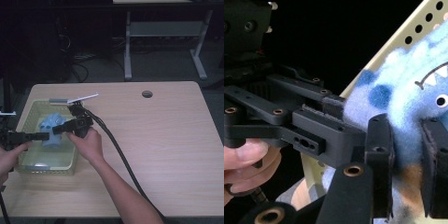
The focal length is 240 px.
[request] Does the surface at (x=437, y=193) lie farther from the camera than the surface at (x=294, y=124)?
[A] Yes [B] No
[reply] B
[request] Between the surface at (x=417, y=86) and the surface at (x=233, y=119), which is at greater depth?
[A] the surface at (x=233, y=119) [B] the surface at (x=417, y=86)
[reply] A
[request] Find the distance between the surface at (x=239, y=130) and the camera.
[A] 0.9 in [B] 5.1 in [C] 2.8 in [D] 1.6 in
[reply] B
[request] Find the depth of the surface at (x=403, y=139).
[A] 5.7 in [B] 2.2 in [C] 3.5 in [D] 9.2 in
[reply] C
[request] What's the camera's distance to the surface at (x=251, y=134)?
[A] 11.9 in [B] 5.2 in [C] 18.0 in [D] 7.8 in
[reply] B
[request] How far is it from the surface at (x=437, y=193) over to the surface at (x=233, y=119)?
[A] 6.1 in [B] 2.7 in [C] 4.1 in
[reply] C
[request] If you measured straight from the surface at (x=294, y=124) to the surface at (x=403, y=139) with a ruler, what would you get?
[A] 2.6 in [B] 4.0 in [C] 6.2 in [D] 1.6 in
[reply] A
